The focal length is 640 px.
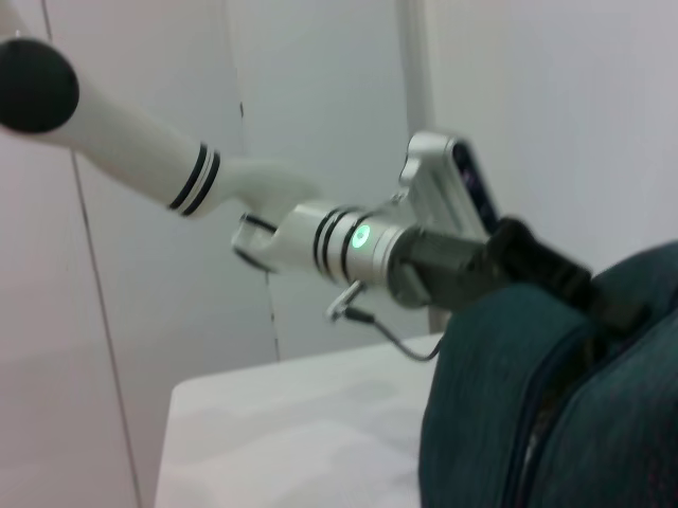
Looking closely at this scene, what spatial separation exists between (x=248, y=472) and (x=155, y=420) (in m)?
1.098

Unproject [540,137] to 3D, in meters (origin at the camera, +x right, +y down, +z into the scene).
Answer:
(0.275, -0.168, 0.912)

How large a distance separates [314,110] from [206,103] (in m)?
0.235

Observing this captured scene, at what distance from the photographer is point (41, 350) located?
147.1cm

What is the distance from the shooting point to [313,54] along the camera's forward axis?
53.77 inches

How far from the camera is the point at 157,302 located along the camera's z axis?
1.487 meters

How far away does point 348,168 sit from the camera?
4.663 ft

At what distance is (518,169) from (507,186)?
0.043m

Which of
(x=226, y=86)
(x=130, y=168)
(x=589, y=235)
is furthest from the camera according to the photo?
(x=226, y=86)

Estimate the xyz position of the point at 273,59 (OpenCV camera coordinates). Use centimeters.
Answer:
(-15.4, -41.7, 137.1)

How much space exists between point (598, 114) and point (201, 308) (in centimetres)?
100.5

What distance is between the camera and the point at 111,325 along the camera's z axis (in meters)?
1.485

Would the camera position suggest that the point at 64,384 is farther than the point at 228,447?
Yes

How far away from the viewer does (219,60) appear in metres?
1.380

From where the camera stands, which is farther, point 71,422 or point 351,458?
point 71,422

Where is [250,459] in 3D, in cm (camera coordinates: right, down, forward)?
(-8.3, 17.9, 56.3)

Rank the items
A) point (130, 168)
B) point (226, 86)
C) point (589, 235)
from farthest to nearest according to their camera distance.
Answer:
point (226, 86)
point (589, 235)
point (130, 168)

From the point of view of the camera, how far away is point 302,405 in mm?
665

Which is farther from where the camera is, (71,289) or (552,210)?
(71,289)

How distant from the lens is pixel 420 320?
1.474 m

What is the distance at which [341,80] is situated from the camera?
4.521 ft

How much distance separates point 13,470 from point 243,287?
27.36 inches

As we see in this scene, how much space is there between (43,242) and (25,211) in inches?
3.05
